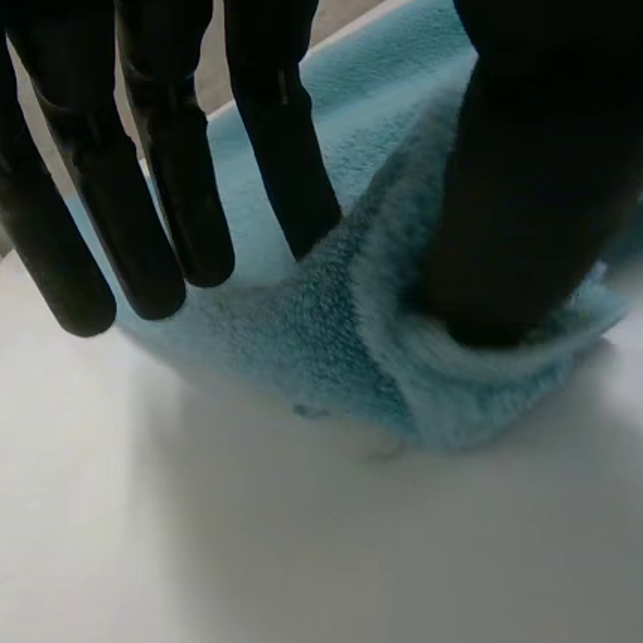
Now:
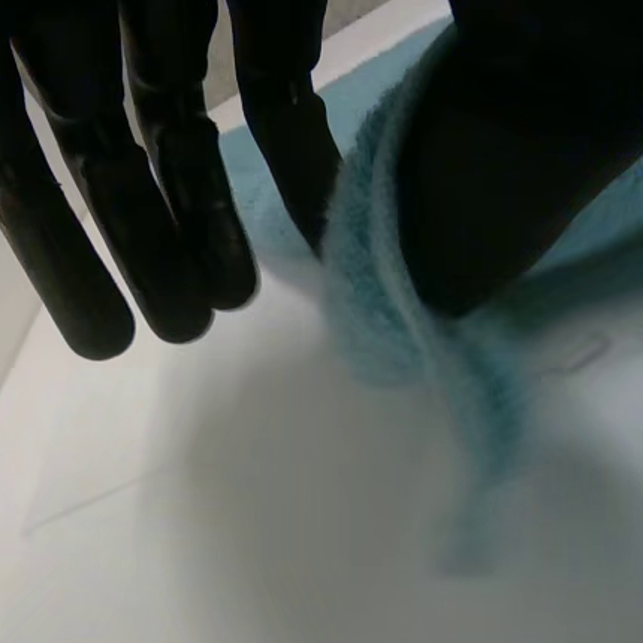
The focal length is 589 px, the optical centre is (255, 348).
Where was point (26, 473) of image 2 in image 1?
out of view
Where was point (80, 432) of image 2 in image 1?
out of view
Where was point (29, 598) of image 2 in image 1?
out of view
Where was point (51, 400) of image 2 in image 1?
out of view
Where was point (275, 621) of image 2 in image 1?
out of view
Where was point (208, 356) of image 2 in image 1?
[68, 446]
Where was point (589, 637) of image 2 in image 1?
out of view
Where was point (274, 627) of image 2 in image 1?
out of view
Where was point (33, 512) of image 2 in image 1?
out of view
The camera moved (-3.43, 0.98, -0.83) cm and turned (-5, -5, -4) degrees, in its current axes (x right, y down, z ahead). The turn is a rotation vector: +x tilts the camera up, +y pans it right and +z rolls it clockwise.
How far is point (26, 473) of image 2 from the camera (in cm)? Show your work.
In image 1: out of view, so can't triangulate
Estimated depth: about 25.2 cm
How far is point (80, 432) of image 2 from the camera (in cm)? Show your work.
In image 1: out of view, so can't triangulate
Estimated depth: about 25.2 cm
